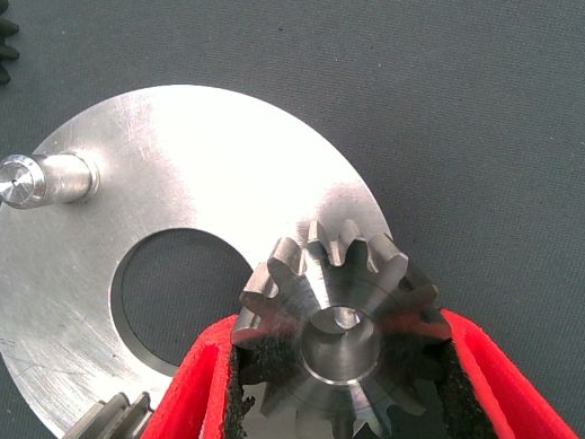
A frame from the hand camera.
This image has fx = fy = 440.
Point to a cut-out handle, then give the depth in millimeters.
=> not in this picture
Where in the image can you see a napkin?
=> not found
